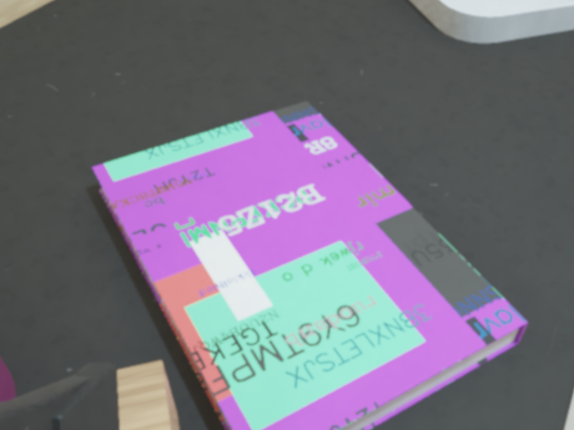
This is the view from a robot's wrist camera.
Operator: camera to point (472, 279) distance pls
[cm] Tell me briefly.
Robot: Point (472, 279) appears at a camera distance of 32 cm.
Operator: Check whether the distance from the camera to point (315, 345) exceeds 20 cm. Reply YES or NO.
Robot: YES
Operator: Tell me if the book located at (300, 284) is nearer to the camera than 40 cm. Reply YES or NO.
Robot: YES
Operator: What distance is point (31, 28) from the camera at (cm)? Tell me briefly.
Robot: The camera's distance to point (31, 28) comes out to 55 cm.
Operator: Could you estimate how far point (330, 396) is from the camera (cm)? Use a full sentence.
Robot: Relative to the camera, point (330, 396) sits at a depth of 27 cm.
